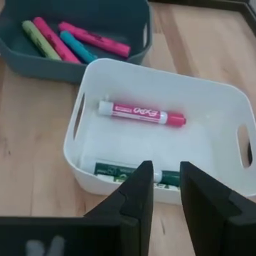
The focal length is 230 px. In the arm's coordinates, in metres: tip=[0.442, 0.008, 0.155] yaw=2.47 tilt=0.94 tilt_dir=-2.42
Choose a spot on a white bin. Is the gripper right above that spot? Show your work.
White bin: pixel (164, 135)
Spot straight below the gripper: (118, 227)
Gap right in the image ≈ 0.056 m
Gap up in the image ≈ 0.120 m
Image right, in the arm's axes = (cos(yaw), sin(yaw)) = (cos(2.47), sin(2.47)) = (-0.783, 0.622)
Image up, in the arm's axes = (-sin(yaw), cos(yaw)) = (-0.622, -0.783)
Move = gap right × image right + gap up × image up = 0.056 × (-0.783, 0.622) + 0.120 × (-0.622, -0.783) = (-0.118, -0.059) m
New position = tip + move = (0.442, 0.008) + (-0.118, -0.059) = (0.324, -0.051) m
Distance to move = √((-0.118)² + (-0.059)²) = 0.132 m
Lined up (within 0.02 m)? 0.132 ≥ 0.02, so no
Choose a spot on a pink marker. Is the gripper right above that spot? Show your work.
Pink marker: pixel (143, 113)
Spot straight below the gripper: (118, 227)
Gap right in the image ≈ 0.022 m
Gap up in the image ≈ 0.139 m
Image right, in the arm's axes = (cos(yaw), sin(yaw)) = (cos(2.47), sin(2.47)) = (-0.783, 0.622)
Image up, in the arm's axes = (-sin(yaw), cos(yaw)) = (-0.622, -0.783)
Move = gap right × image right + gap up × image up = 0.022 × (-0.783, 0.622) + 0.139 × (-0.622, -0.783) = (-0.104, -0.095) m
New position = tip + move = (0.442, 0.008) + (-0.104, -0.095) = (0.338, -0.087) m
Distance to move = √((-0.104)² + (-0.095)²) = 0.141 m
Lined up (within 0.02 m)? 0.141 ≥ 0.02, so no
